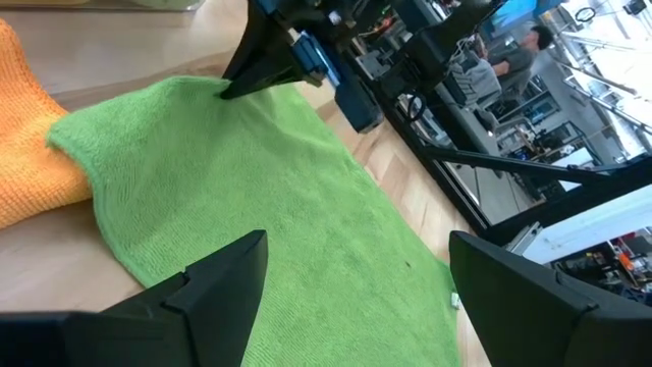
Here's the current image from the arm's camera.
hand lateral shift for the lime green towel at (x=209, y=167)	Left: 10 cm
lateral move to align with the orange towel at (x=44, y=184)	Left: 14 cm
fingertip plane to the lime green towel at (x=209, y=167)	14 cm
